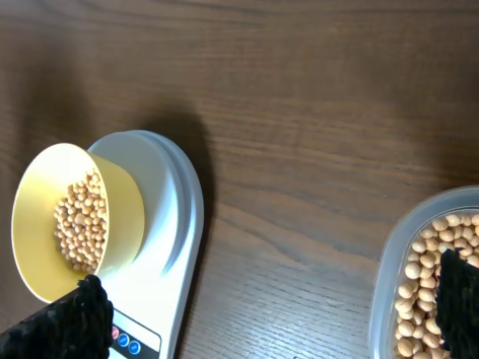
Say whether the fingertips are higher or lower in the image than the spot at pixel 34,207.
lower

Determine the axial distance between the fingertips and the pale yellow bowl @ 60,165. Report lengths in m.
0.177 m

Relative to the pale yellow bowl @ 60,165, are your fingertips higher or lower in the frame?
lower

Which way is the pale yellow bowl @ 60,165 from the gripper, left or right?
left

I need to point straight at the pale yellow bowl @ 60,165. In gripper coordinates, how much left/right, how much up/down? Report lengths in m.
left by 0.167 m, then down by 0.029 m

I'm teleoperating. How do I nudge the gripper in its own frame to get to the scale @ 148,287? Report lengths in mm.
left by 96 mm, then down by 126 mm, then forward by 142 mm

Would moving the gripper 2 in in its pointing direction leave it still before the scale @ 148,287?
yes

